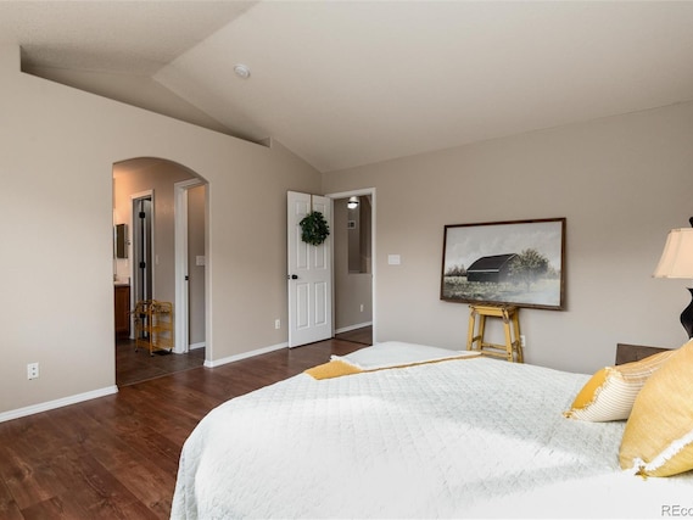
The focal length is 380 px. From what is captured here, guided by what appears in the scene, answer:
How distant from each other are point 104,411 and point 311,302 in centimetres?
262

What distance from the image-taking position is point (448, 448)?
104cm

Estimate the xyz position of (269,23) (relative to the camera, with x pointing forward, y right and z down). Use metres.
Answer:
(3.04, -0.61, -1.88)

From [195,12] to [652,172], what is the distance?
3.85 meters

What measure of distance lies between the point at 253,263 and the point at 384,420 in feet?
11.8

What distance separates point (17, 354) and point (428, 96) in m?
3.96

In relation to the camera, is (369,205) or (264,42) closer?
(264,42)

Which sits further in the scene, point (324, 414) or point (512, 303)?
point (512, 303)

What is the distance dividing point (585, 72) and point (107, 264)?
4.18 meters

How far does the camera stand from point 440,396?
1432mm

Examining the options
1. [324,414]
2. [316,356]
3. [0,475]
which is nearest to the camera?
[324,414]

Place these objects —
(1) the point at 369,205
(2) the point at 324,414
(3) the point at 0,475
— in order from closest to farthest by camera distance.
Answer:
(2) the point at 324,414 < (3) the point at 0,475 < (1) the point at 369,205

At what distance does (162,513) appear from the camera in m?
1.79

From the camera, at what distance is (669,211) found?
307cm

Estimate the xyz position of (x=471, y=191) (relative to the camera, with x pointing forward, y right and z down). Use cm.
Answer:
(412, 135, -74)

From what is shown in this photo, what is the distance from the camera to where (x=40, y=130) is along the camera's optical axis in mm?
2976

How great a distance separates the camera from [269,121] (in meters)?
4.44

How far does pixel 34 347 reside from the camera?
9.68ft

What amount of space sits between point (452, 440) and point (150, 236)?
5.39 meters

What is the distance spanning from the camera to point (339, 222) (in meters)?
5.83

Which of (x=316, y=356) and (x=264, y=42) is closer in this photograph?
(x=264, y=42)

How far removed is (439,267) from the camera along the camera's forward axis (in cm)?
433

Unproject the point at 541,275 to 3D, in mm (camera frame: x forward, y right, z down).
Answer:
(3603, 1841, 149)
